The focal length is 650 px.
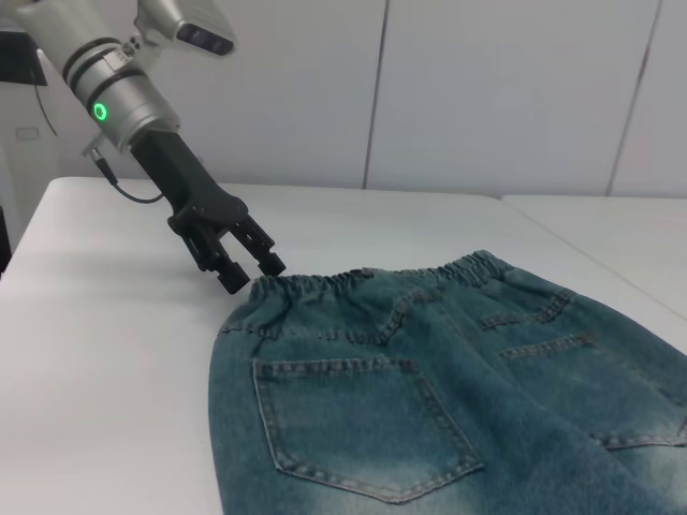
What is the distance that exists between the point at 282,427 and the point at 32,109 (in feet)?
4.848

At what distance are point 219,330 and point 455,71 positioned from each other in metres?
0.522

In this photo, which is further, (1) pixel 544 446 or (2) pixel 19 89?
(2) pixel 19 89

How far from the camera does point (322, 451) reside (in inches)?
15.17

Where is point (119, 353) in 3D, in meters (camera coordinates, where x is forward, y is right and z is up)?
(0.452, -0.160, -0.065)

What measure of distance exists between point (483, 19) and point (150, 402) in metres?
0.641

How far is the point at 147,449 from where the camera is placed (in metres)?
0.365

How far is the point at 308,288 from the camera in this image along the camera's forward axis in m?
0.551

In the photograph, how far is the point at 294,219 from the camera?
0.752m

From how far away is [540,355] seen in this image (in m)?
0.505

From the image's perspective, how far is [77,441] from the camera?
36.4cm

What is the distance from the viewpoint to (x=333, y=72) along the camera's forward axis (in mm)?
821

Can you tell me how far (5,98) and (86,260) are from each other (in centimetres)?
120.9

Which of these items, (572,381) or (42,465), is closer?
(42,465)

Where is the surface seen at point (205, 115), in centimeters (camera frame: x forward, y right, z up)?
(81.7, -18.1, 18.0)

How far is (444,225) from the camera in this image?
78.8cm

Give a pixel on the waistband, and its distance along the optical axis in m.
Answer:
(376, 281), 0.559 m

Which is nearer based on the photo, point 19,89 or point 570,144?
point 570,144
